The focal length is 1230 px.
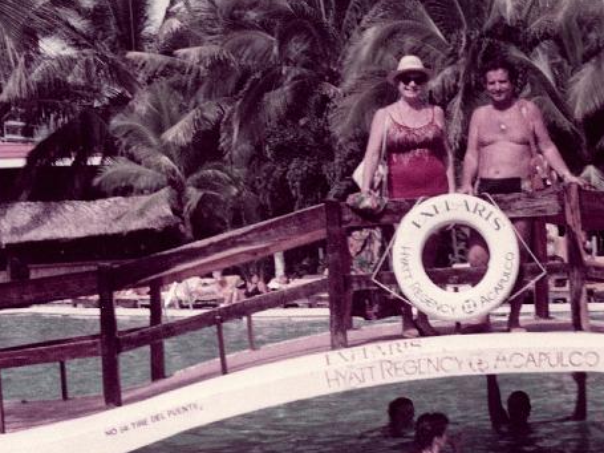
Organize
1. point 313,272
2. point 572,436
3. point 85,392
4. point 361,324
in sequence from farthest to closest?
point 313,272
point 361,324
point 85,392
point 572,436

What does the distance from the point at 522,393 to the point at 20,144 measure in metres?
37.2

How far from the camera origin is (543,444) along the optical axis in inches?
447

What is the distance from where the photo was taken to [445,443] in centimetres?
1004

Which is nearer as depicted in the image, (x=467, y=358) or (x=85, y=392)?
(x=467, y=358)

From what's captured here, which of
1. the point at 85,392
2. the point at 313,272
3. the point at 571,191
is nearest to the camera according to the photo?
the point at 571,191

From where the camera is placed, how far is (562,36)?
103ft

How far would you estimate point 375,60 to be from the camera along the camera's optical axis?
2727 cm

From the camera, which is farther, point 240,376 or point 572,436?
point 572,436

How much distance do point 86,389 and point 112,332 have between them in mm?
7802

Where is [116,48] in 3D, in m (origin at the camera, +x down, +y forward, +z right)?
(-5.64, 38.83, -5.88)

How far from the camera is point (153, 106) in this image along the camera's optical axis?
3544cm

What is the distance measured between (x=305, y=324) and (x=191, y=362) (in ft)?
16.4

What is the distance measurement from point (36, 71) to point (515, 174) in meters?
28.3

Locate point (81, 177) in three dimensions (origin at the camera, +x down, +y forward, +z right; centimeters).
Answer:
(-163, 4047, -728)

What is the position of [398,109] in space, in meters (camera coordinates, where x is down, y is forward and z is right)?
(-0.85, 8.99, 0.70)

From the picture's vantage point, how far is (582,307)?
29.3ft

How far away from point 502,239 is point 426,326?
1.01m

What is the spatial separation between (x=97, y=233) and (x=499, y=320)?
19.5 meters

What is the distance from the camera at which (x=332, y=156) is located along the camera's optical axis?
32093 mm

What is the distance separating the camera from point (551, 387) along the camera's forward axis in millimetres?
14930

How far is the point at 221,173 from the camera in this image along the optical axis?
114 ft
